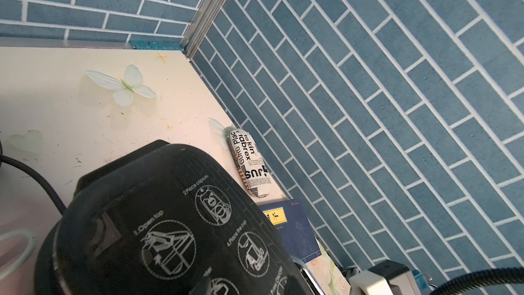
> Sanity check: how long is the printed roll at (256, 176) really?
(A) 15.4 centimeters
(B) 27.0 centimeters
(A) 15.4 centimeters
